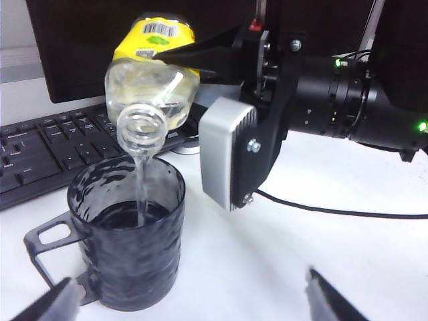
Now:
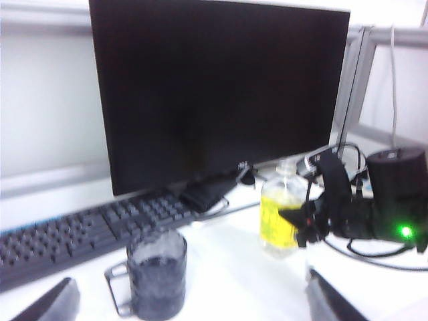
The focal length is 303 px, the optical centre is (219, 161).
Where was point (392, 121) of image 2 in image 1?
out of view
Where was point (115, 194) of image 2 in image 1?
[54, 103]
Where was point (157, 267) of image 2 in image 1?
[131, 228]
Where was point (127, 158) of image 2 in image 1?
[66, 32]
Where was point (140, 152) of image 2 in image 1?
[89, 23]
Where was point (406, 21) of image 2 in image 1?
out of view
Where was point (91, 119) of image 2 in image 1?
out of view
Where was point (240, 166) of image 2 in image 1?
hidden
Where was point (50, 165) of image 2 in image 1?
out of view
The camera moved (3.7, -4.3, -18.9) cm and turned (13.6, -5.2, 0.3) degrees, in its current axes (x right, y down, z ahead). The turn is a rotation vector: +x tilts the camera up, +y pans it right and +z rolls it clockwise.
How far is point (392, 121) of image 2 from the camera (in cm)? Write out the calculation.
Match in image 1: out of view, so can't triangulate
Estimated depth ≈ 83.8 cm
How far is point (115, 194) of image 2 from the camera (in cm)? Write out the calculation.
Match in image 1: (54, 103)
Lens distortion: small
Corrected for the turn = (54, 103) rotated by (-13.6, 5.2, -0.3) degrees = (90, 177)
Shift in x = 90 − 115 = -25 px
Pixels from centre = 90 − 219 = -129 px
Depth = (focal length × move right − pixels from centre × move ahead) / shift = (303 × 3.7 − (-129) × (-18.9)) / (-25) = (1121.1 − 2438.1) / (-25) = -1317 / (-25) = 52.7 cm
